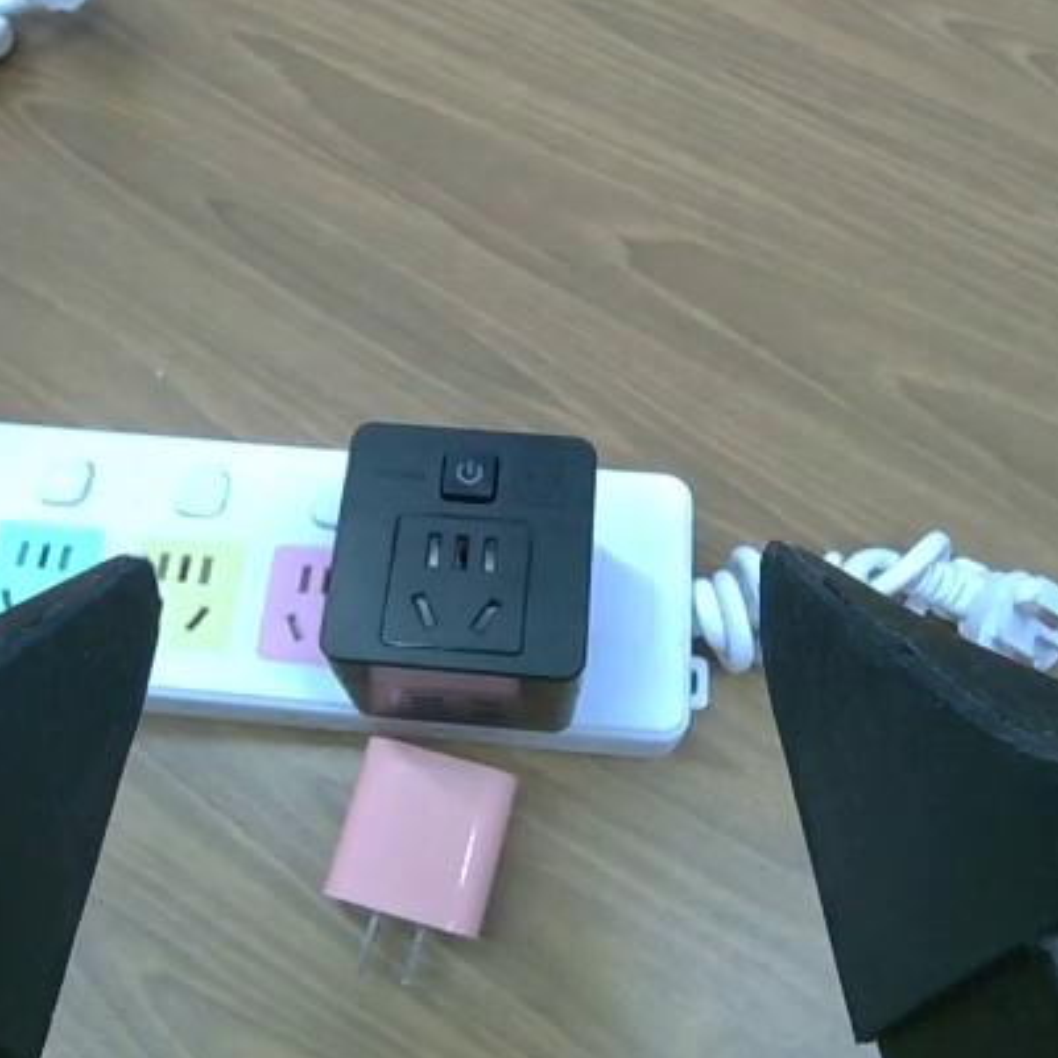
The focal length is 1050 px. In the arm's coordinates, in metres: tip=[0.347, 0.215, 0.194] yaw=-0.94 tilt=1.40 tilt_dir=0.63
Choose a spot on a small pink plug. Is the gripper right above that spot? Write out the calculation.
Small pink plug: pixel (423, 837)
Where the gripper would land: (479, 788)
Gap right in the image ≈ -0.014 m
Gap up in the image ≈ -0.012 m
Image right, in the arm's axes = (cos(yaw), sin(yaw)) = (cos(-0.94), sin(-0.94)) = (0.590, -0.808)
Image up, in the arm's axes = (-sin(yaw), cos(yaw)) = (0.808, 0.590)
Move = gap right × image right + gap up × image up = -0.014 × (0.590, -0.808) + (-0.012) × (0.808, 0.590) = (-0.018, 0.004) m
New position = tip + move = (0.347, 0.215) + (-0.018, 0.004) = (0.329, 0.219) m
Length of the move = √((-0.018)² + 0.004²) = 0.018 m
Lined up (within 0.02 m)? 0.018 < 0.02, so yes
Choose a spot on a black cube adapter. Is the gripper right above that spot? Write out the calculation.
Black cube adapter: pixel (463, 573)
Where the gripper would land: (479, 788)
Gap right in the image ≈ -0.001 m
Gap up in the image ≈ 0.034 m
Image right, in the arm's axes = (cos(yaw), sin(yaw)) = (cos(-0.94), sin(-0.94)) = (0.590, -0.808)
Image up, in the arm's axes = (-sin(yaw), cos(yaw)) = (0.808, 0.590)
Move = gap right × image right + gap up × image up = -0.001 × (0.590, -0.808) + 0.034 × (0.808, 0.590) = (0.027, 0.021) m
New position = tip + move = (0.347, 0.215) + (0.027, 0.021) = (0.374, 0.236) m
Length of the move = √(0.027² + 0.021²) = 0.034 m
Lined up (within 0.02 m)? 0.034 ≥ 0.02, so no
